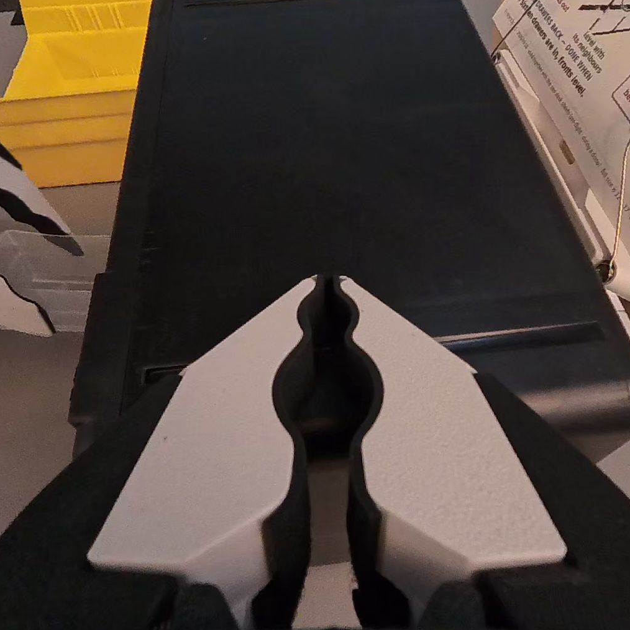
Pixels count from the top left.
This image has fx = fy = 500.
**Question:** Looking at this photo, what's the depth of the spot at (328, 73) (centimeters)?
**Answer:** 22.3 cm

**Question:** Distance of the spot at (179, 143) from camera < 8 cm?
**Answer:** no

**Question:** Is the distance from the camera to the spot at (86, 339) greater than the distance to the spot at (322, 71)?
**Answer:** no

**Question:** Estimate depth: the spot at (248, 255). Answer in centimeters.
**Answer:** 16.8 cm

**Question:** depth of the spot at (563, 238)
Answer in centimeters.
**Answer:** 16.6 cm

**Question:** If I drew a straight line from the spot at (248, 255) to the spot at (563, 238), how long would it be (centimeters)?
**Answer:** 10.6 cm

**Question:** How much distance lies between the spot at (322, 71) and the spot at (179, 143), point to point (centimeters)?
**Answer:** 7.3 cm

